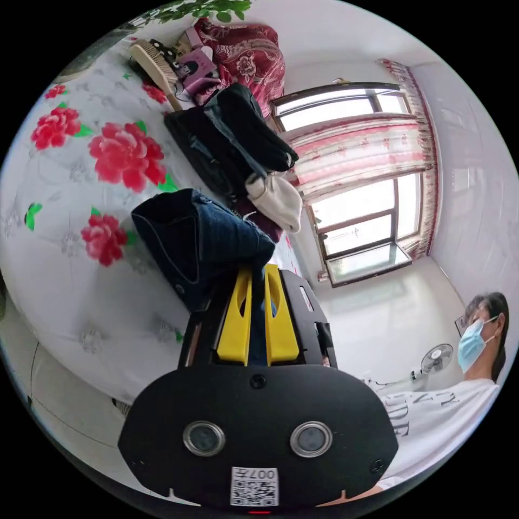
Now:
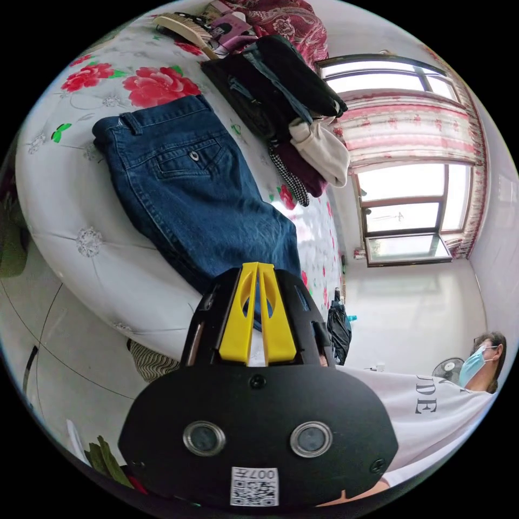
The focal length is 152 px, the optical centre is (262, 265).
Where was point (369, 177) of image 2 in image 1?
[322, 206]
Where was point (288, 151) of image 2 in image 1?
[246, 206]
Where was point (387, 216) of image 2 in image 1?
[344, 234]
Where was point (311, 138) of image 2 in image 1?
[266, 193]
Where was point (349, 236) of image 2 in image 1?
[310, 262]
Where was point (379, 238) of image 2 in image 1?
[340, 258]
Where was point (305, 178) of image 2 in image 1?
[262, 229]
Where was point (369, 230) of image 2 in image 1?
[328, 253]
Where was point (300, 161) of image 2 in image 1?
[257, 215]
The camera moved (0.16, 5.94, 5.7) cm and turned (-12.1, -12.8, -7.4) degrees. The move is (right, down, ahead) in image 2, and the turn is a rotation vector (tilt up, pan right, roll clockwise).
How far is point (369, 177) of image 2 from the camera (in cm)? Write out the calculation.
Match in image 1: (322, 206)
Lens distortion: too large to triangulate
Depth by eye: about 162.4 cm
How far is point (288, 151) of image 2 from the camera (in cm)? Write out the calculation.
Match in image 1: (246, 206)
Lens distortion: too large to triangulate
Depth by eye: about 43.2 cm
